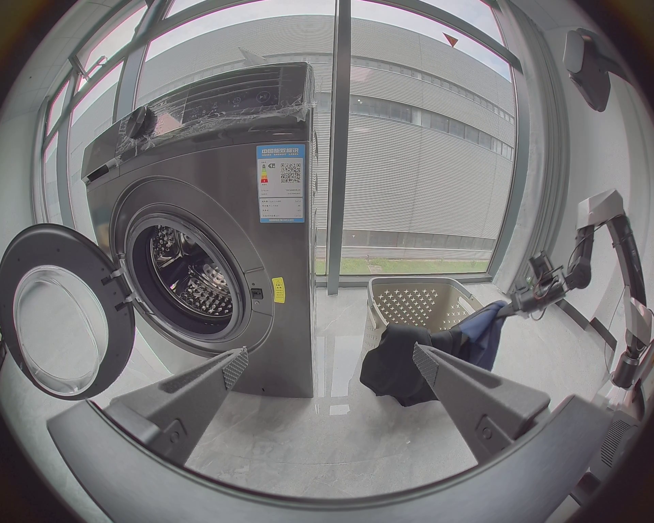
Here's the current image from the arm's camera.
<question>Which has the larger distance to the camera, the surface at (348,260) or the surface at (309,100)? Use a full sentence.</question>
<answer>In this photo, of the surface at (348,260) and the surface at (309,100), the more distant one is the surface at (348,260).</answer>
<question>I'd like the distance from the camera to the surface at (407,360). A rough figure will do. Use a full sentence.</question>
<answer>The surface at (407,360) lies at roughly 15 in from the camera.</answer>
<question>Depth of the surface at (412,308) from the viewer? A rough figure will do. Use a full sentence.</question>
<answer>The image puts the surface at (412,308) at a depth of 26 in.</answer>
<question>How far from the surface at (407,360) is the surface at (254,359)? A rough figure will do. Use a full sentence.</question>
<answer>Measured point to point, the surface at (254,359) and the surface at (407,360) are 15 in apart.</answer>
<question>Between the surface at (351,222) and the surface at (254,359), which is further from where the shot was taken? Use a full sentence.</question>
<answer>Between the surface at (254,359) and the surface at (351,222), the object deeper in the scene is the surface at (351,222).</answer>
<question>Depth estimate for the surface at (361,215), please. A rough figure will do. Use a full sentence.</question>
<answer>The surface at (361,215) appears at a camera distance of 41 in.</answer>
